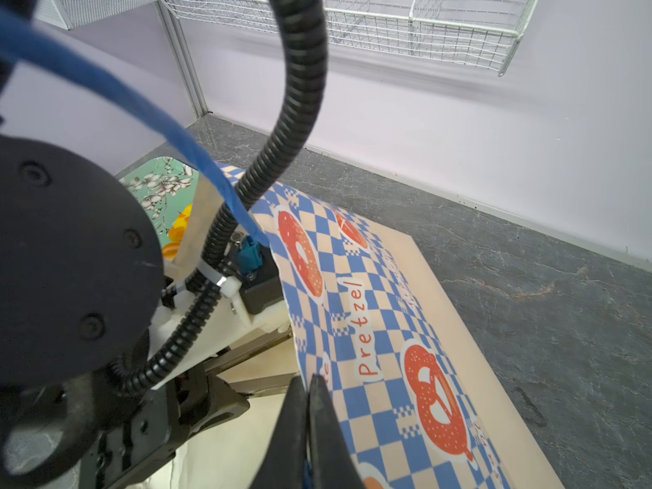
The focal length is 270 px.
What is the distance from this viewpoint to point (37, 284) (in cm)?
6.0

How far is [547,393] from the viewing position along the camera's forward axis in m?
0.367

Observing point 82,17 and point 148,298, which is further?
point 82,17

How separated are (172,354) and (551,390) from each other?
0.444 meters

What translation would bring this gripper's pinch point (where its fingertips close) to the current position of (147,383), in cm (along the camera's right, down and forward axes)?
(-7.6, 1.4, 3.0)

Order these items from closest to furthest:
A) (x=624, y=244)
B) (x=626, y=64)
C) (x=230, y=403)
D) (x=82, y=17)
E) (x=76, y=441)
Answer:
(x=76, y=441) → (x=230, y=403) → (x=626, y=64) → (x=82, y=17) → (x=624, y=244)

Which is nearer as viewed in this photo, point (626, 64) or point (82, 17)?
point (626, 64)

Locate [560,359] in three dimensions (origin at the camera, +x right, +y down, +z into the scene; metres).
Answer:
(0.306, 0.141, 0.391)

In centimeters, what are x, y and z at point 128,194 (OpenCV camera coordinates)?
(-6.5, -1.5, 8.5)

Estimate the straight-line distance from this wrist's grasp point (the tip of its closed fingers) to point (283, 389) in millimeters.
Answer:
168

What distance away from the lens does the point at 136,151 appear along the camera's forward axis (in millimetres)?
711

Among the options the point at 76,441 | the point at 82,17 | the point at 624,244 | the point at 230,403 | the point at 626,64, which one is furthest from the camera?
the point at 624,244

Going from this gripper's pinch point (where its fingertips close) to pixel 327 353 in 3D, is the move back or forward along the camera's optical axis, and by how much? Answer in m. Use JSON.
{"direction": "forward", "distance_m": 0.022}

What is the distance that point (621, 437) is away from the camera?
34.3cm

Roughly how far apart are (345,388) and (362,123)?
22.21 inches

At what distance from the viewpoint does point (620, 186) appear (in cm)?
45.3

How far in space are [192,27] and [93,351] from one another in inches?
32.80

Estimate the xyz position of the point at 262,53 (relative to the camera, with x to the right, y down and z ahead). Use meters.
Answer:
(-0.146, -0.407, 0.601)

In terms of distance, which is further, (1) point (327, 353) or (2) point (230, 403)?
(2) point (230, 403)

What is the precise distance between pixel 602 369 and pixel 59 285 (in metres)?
0.545

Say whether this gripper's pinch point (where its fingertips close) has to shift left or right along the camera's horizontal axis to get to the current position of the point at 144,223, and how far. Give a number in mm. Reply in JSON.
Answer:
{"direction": "left", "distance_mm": 53}

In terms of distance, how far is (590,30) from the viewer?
36.1 cm

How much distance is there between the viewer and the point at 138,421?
0.137m

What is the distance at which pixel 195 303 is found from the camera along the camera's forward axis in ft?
0.414

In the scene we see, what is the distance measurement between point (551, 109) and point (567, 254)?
0.221 meters

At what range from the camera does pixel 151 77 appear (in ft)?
2.196

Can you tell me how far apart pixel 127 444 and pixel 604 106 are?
61.4cm
